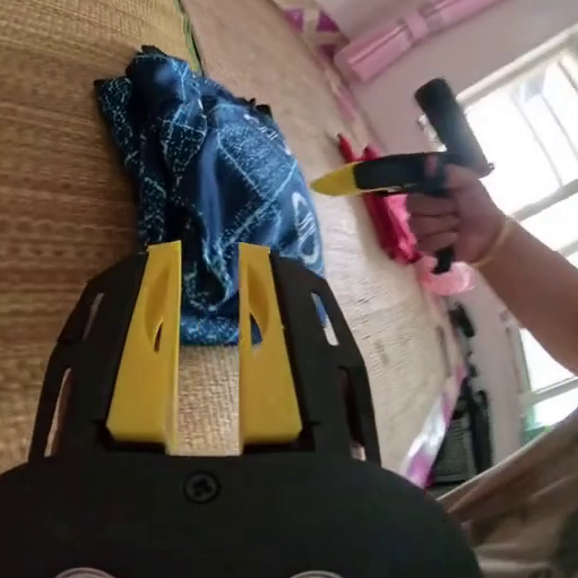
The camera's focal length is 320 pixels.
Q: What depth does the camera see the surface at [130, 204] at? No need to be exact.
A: around 29 cm
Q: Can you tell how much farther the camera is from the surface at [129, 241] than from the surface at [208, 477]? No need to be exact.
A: around 23 cm
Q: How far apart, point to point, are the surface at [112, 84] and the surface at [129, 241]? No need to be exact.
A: around 19 cm
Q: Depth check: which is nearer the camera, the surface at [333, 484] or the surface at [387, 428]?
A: the surface at [333, 484]
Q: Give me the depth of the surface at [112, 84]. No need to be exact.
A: around 27 cm
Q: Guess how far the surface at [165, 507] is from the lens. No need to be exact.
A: around 5 cm
